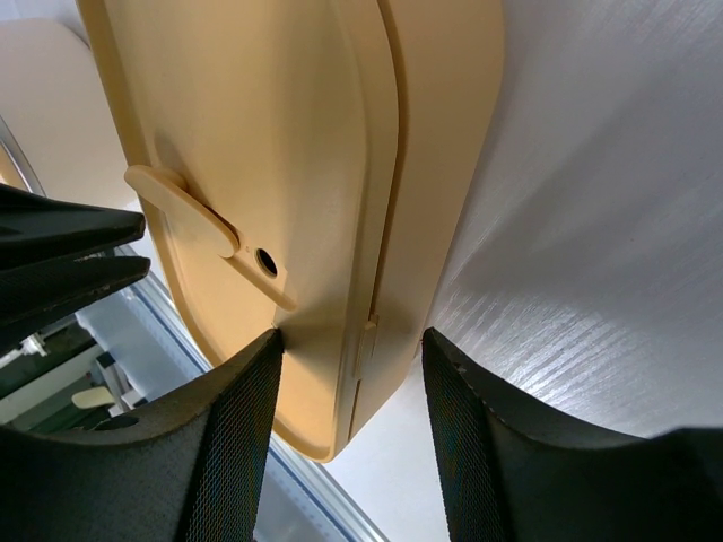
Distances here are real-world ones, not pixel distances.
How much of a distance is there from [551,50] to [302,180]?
0.06m

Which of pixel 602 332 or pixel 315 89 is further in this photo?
pixel 602 332

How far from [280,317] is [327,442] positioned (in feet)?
0.18

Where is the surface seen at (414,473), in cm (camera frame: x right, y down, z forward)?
(2.9, 10.9, 24.1)

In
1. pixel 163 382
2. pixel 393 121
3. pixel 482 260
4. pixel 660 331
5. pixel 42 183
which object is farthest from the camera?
pixel 163 382

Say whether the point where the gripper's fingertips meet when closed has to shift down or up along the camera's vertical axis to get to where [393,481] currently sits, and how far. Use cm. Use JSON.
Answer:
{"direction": "down", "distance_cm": 10.5}

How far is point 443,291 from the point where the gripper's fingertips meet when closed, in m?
0.04

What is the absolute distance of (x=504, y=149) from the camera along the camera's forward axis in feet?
0.36

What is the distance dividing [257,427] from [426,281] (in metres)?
0.06

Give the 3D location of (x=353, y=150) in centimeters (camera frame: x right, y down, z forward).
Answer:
(-0.1, -2.1, 7.6)

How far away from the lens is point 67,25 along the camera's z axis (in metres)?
0.24

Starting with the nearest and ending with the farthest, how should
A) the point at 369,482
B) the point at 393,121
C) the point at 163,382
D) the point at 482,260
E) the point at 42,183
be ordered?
the point at 393,121, the point at 482,260, the point at 42,183, the point at 369,482, the point at 163,382

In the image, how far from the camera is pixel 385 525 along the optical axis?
0.32 metres

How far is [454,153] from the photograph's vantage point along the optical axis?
9.7 cm

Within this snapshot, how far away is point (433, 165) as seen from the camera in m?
0.09

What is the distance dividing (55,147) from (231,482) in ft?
0.71

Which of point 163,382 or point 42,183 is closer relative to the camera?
point 42,183

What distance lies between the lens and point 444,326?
0.16 meters

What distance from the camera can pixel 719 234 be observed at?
0.291ft

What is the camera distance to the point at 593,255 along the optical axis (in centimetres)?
10.9

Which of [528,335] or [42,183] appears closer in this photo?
[528,335]

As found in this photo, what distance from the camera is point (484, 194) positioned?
121 mm

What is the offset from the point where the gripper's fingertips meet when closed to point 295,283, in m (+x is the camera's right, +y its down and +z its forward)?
(-0.013, -0.018, -0.034)

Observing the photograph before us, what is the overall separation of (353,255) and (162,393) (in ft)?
2.16

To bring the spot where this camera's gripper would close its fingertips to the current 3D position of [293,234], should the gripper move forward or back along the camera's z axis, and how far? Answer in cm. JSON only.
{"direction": "back", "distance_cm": 4.5}

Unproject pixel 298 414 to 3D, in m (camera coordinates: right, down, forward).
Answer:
(-0.023, 0.052, 0.165)

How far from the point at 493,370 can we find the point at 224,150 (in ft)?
0.37
